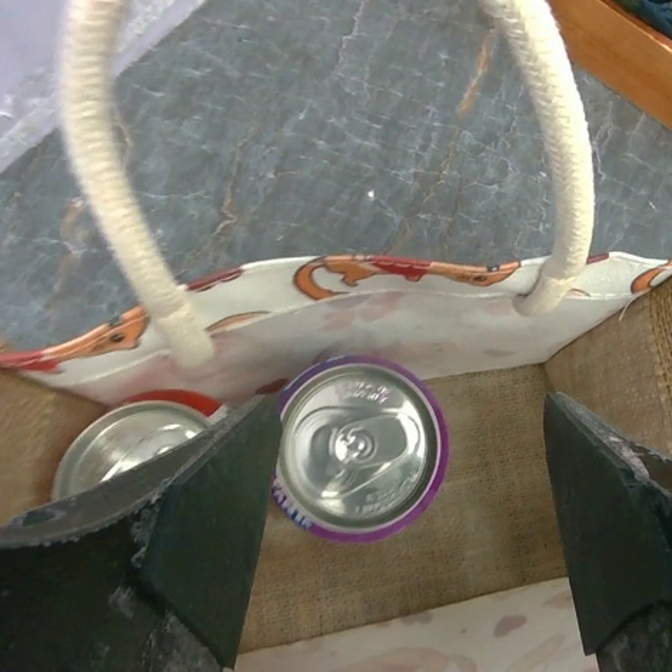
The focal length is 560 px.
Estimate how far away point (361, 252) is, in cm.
31.6
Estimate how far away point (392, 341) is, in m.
0.24
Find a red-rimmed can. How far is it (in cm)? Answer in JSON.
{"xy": [130, 443], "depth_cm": 17.2}
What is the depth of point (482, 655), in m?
0.23
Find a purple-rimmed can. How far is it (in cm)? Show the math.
Location: (362, 446)
Edges: (352, 540), (372, 359)
Apparent size = √((372 − 352)² + (540 − 359)²) = 182 px
True size ≈ 5.9 cm
Distance from the camera = focal length × true size / apparent size = 560 × 5.9 / 182 = 18.2 cm
